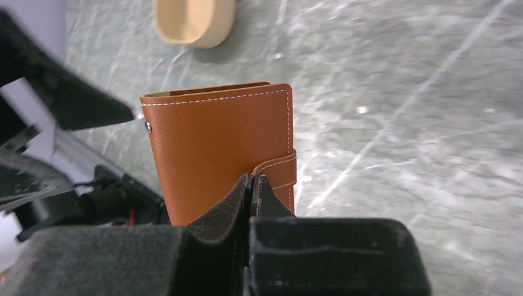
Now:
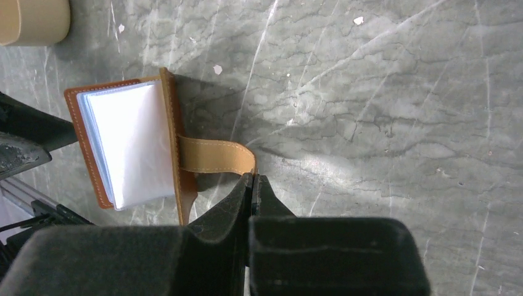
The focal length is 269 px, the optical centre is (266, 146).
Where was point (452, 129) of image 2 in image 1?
out of view
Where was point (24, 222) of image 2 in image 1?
[93, 183]
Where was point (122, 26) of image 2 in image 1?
[280, 54]
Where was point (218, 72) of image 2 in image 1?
[363, 111]
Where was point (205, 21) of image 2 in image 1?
[365, 75]
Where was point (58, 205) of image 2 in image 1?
[124, 175]
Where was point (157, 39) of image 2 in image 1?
[312, 73]
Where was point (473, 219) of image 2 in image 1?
out of view
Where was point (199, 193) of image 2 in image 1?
hidden
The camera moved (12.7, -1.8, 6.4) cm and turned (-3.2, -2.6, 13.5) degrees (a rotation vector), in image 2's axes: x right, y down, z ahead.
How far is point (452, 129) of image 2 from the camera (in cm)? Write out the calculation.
Same point in image 1: out of view, so can't triangulate
Depth ≈ 12.7 cm
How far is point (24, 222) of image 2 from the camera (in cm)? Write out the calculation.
Same point in image 1: (93, 183)
Lens distortion: small
With the camera's turn undone = (93, 183) rotated by (3.2, 2.6, -13.5) degrees = (122, 204)
Disparity in x = 122 − 24 = 98 px
Pixels from centre = 122 − 266 = -144 px
Depth = (focal length × move right − pixels from centre × move ahead) ÷ disparity = (269 × 12.7 − (-144) × 6.4) ÷ 98 = (3416.3 − (-921.6)) ÷ 98 = 4337.9 ÷ 98 = 44.3 cm
